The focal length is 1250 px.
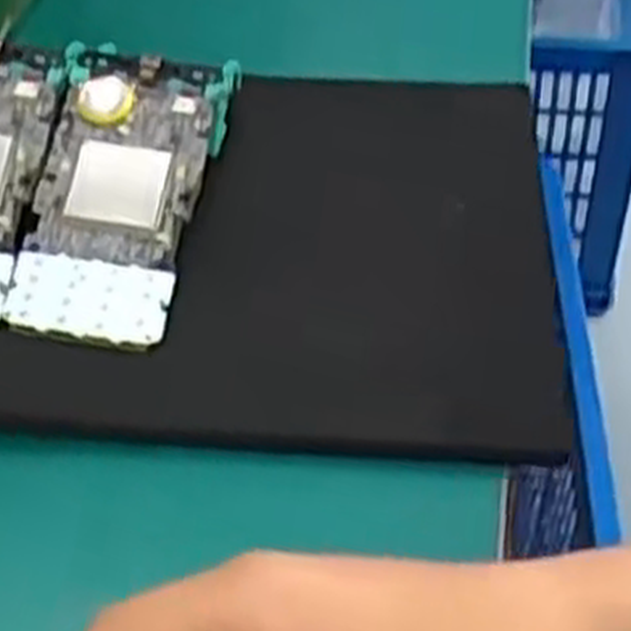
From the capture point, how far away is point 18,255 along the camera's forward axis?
50.7 cm

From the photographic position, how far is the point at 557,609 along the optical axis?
323mm

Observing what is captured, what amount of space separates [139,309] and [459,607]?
0.728 ft

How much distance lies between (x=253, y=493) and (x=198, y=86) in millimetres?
188

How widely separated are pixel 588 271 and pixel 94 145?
1.14 m

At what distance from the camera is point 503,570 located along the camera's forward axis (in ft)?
1.10

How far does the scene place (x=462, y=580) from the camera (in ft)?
1.08

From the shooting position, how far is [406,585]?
328 millimetres

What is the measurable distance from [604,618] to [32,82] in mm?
350

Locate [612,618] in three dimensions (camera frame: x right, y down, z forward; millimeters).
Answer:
(75, 77, 322)

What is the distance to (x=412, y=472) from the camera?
47.2 centimetres

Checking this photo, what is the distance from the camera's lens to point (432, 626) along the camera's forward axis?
31.8 centimetres

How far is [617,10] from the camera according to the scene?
171.4 centimetres

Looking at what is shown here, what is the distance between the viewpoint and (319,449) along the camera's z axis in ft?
1.54

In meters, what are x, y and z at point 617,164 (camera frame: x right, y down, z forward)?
(0.348, -0.174, 1.457)

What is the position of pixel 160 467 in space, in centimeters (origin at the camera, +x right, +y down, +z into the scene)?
(-6.0, 5.8, 47.6)

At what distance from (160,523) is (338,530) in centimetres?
6.9

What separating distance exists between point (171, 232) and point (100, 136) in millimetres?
59
